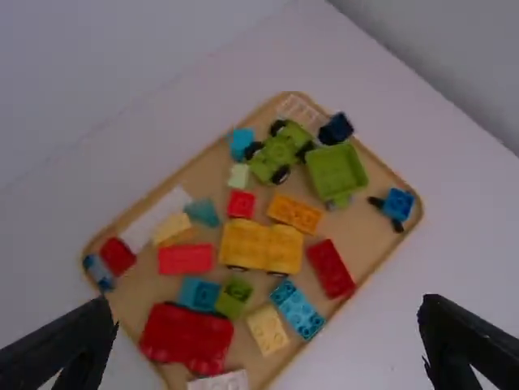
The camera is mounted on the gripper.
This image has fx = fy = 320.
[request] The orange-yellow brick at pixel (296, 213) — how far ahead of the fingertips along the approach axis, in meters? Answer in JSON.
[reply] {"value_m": 0.276}
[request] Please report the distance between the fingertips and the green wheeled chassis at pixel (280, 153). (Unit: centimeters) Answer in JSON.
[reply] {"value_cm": 33.6}
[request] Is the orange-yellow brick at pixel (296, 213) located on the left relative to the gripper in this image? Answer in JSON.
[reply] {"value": false}
